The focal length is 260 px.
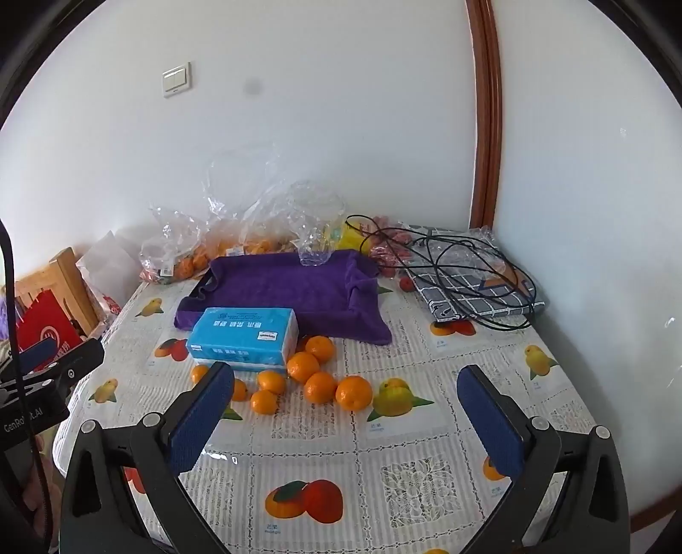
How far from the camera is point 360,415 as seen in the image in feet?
0.964

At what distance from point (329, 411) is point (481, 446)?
0.637ft

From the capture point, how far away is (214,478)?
0.218 meters

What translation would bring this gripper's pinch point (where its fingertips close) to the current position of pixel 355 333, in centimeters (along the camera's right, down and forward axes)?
(1.3, 3.0, 26.8)

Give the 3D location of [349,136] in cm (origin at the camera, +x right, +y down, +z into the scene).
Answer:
(0.8, -37.5, 56.2)

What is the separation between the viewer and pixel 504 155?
51.7cm

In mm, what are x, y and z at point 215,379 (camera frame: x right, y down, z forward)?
(-53, 36, 93)

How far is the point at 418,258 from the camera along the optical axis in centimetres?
52.5

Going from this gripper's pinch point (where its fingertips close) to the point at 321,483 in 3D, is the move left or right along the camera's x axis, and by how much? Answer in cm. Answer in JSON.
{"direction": "left", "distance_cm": 2.8}

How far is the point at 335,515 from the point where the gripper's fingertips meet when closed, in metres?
0.202

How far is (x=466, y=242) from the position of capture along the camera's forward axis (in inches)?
21.96

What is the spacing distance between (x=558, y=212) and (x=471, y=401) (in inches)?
20.16

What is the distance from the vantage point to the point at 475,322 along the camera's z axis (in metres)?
0.412

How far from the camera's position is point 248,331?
0.340m

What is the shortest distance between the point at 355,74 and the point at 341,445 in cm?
71.9

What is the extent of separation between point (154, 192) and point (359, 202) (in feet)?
1.973

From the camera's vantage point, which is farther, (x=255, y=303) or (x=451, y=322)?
(x=255, y=303)

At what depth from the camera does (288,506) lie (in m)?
0.200

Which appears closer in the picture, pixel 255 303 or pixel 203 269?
pixel 255 303

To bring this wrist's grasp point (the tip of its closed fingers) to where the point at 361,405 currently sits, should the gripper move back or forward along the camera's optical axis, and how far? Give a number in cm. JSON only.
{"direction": "forward", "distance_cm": 16.0}

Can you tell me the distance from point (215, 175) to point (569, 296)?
73.7 centimetres

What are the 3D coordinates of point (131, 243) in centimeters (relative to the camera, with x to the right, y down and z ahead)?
(-71.6, -15.5, 64.6)

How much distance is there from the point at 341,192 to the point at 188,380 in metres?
0.550

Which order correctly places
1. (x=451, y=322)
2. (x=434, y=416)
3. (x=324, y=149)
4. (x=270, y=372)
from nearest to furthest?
(x=434, y=416)
(x=270, y=372)
(x=451, y=322)
(x=324, y=149)

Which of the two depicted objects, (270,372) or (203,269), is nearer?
(270,372)

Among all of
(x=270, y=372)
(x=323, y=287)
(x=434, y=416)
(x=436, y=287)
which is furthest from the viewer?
(x=323, y=287)

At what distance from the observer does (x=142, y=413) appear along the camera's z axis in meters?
0.272
